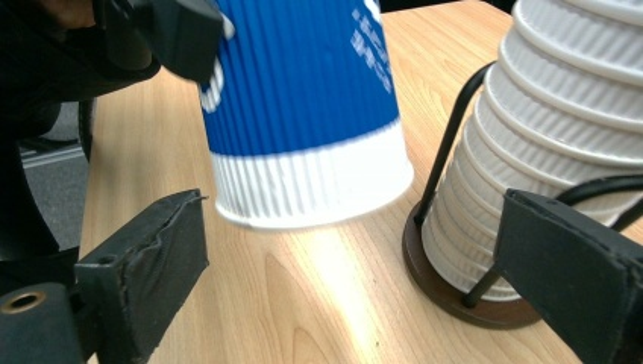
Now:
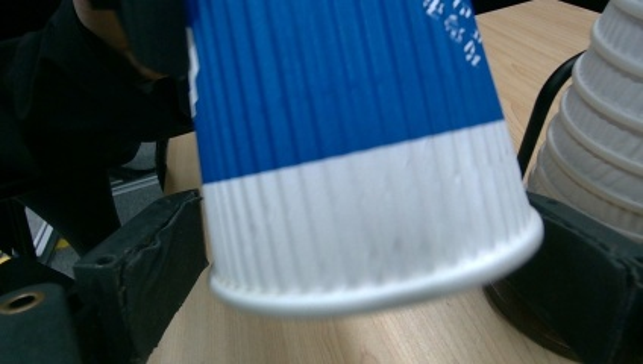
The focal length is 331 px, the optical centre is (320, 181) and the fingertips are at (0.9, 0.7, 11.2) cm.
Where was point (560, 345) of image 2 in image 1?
[464, 313]
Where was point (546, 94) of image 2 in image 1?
[465, 95]
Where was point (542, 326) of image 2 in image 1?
[450, 298]
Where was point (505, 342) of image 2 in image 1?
[420, 312]
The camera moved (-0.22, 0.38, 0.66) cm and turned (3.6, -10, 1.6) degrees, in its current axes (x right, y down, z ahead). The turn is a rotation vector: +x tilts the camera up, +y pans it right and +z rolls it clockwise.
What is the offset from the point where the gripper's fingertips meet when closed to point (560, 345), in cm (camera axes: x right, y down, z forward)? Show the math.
Same point in image 1: (464, 313)
Lens distortion: small, but the point shifts too little to triangulate reliably
Estimated depth ≈ 16.9 cm
Right of the camera = (x - centre x) × depth / focal length = (560 - 320) × 16.9 / 331 = 12.3 cm
Down from the camera = (y - centre y) × depth / focal length = (345 - 181) × 16.9 / 331 = 8.4 cm
From the fingertips = (right, down, depth) - fingertips = (12.3, 8.4, 16.9) - (0.9, 0.7, 11.2) = (11.4, 7.7, 5.7) cm
Would closing now pinch that exact spot? no
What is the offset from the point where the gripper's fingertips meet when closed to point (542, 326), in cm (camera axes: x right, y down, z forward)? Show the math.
Same point in image 1: (450, 298)
Lens distortion: small, but the point shifts too little to triangulate reliably
Estimated depth ≈ 17.5 cm
Right of the camera ≈ 11.9 cm
Down from the camera ≈ 7.8 cm
From the fingertips = (right, down, depth) - fingertips = (11.9, 7.8, 17.5) - (0.9, 0.7, 11.2) = (11.0, 7.1, 6.3) cm
Would closing now pinch that exact spot? no
